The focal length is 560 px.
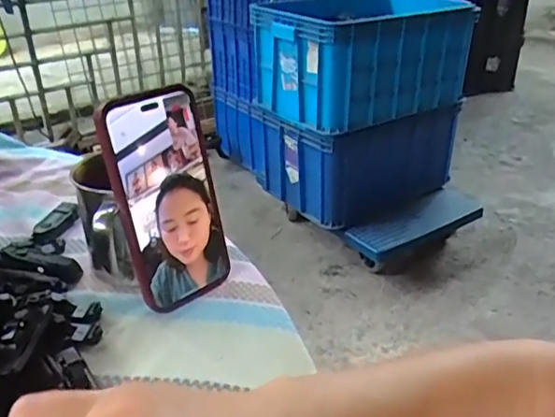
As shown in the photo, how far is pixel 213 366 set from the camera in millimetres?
380

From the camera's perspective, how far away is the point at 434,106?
1715 millimetres

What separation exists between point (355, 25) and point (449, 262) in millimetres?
887

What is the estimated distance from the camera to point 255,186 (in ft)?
7.725

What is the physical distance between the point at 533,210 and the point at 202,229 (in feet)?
7.006

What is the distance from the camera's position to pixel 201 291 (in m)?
0.445

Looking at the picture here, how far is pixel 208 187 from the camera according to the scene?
17.19 inches

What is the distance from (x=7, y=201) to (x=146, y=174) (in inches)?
10.16

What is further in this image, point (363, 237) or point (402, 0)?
point (402, 0)

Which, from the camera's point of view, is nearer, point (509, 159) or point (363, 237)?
point (363, 237)

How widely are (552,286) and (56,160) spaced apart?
5.467ft

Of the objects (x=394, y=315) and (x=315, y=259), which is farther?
(x=315, y=259)

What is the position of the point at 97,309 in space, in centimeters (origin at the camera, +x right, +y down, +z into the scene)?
(-13.5, 7.5, 42.0)

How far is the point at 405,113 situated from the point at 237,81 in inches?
39.10

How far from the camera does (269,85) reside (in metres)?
1.795

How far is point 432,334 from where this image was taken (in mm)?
1638

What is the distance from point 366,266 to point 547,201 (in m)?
1.012

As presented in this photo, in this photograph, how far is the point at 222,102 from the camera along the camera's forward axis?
2.601m

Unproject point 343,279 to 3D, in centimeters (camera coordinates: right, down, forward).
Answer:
(21.5, 23.0, 182.7)

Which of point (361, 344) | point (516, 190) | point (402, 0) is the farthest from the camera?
point (516, 190)

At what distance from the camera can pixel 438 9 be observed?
1.647 meters

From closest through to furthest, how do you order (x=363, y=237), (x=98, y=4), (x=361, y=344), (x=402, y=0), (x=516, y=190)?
1. (x=361, y=344)
2. (x=363, y=237)
3. (x=402, y=0)
4. (x=516, y=190)
5. (x=98, y=4)

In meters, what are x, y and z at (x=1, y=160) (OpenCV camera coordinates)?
(-0.313, -0.055, 0.637)
